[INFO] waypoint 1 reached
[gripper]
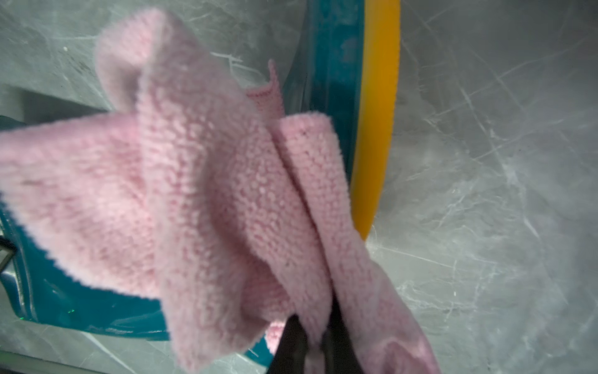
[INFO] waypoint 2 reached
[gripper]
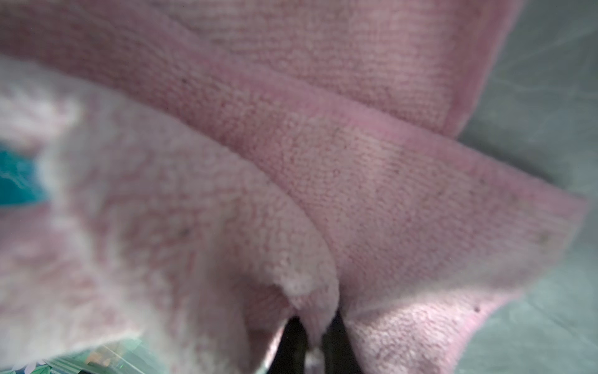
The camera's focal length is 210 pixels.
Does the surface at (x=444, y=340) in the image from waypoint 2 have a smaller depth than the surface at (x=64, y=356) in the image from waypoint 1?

yes

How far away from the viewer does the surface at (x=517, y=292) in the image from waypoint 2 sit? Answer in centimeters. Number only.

7.8

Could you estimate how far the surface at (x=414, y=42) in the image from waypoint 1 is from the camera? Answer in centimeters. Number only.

13.6

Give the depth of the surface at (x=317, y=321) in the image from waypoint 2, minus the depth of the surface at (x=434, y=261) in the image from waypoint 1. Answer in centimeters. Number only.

-10.1

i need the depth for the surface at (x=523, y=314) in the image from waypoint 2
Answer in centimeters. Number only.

8.2

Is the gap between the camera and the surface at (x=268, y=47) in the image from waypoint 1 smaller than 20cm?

yes

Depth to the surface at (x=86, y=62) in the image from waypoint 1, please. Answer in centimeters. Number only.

15.2

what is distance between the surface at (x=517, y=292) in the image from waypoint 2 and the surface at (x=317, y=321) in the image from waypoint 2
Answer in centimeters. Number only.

7.6

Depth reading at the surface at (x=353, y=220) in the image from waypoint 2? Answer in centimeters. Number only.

7.7

